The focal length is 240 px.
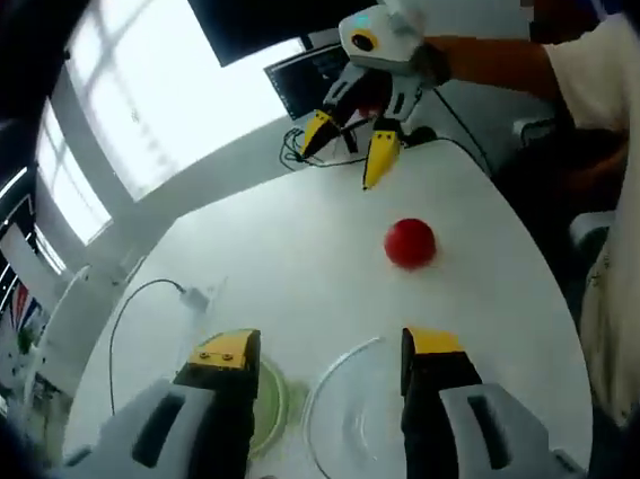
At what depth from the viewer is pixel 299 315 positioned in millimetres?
338

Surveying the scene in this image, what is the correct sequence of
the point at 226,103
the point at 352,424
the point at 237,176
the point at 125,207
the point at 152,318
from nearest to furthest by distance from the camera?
1. the point at 352,424
2. the point at 152,318
3. the point at 226,103
4. the point at 237,176
5. the point at 125,207

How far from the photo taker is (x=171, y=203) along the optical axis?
1.551 metres

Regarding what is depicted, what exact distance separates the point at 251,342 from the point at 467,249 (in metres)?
0.312

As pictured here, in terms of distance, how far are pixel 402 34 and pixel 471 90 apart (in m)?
0.896

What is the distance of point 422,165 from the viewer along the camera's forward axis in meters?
0.504

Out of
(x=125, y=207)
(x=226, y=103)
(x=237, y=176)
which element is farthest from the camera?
(x=125, y=207)

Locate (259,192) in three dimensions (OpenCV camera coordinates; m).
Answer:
(-0.210, -0.162, 0.791)

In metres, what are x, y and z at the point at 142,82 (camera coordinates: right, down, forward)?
(-1.133, -0.981, 0.943)

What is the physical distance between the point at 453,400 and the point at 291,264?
0.393 meters

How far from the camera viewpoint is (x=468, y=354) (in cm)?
19.7

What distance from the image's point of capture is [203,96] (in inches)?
40.53

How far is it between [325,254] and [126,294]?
0.804 m

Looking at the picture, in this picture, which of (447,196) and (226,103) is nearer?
(447,196)

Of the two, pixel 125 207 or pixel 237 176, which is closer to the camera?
pixel 237 176

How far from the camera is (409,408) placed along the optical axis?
0.067 m

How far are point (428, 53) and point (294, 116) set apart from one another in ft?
2.131

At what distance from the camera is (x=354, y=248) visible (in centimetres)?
39.8

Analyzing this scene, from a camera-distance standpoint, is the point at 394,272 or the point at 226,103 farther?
the point at 226,103

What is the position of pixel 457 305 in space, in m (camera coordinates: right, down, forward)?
(0.165, 0.082, 0.245)

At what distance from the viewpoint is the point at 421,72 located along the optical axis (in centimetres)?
17.8

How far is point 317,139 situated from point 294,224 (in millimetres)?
299

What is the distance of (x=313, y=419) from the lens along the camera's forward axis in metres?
0.212
